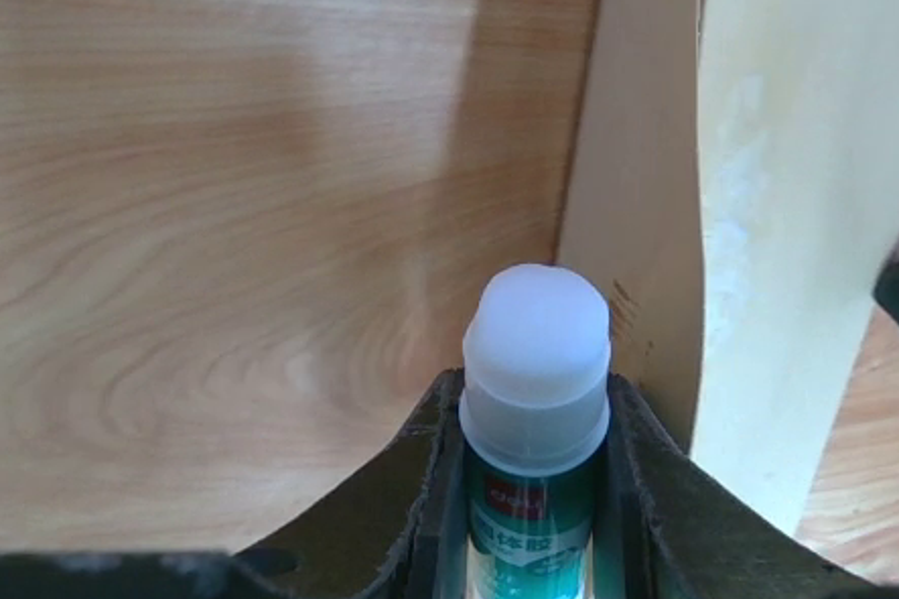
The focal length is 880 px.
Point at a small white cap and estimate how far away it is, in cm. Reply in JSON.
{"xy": [536, 346], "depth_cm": 9.9}
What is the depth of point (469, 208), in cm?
16.4
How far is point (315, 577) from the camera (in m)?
0.069
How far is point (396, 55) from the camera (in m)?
0.143
